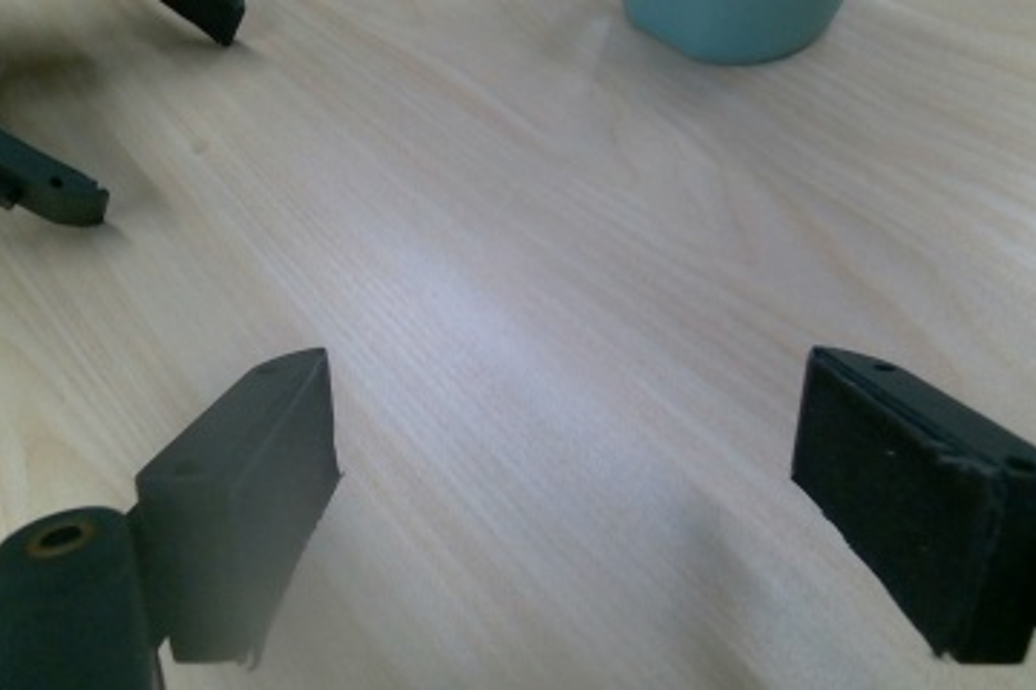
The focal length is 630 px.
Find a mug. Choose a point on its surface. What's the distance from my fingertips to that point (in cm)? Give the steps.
Where the fingertips would meet: pixel (557, 380), depth ≈ 11.2 cm
Mug: pixel (732, 33), depth ≈ 18.8 cm
Ahead = object depth - fingertip depth = 18.8 - 11.2 = 7.6 cm
Right of the fingertips ≈ 5.9 cm
Down from the fingertips ≈ -10.1 cm
Straight-line distance = √(ahead² + right² + down²) = √(7.6² + 5.9² + (-10.1)²) = 13.9 cm
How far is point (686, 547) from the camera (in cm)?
13.3
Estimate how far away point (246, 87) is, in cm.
21.3
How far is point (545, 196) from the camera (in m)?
0.18
